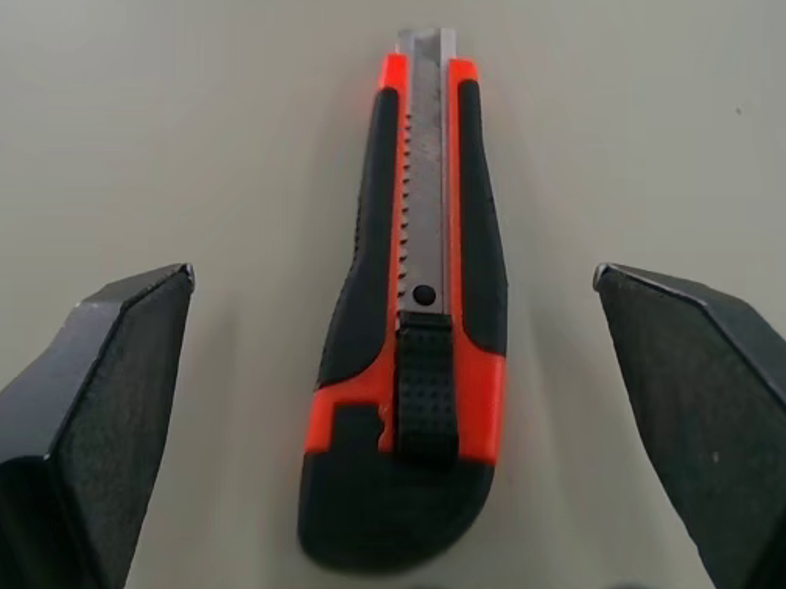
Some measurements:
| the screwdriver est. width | 31 mm |
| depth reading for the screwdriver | 106 mm |
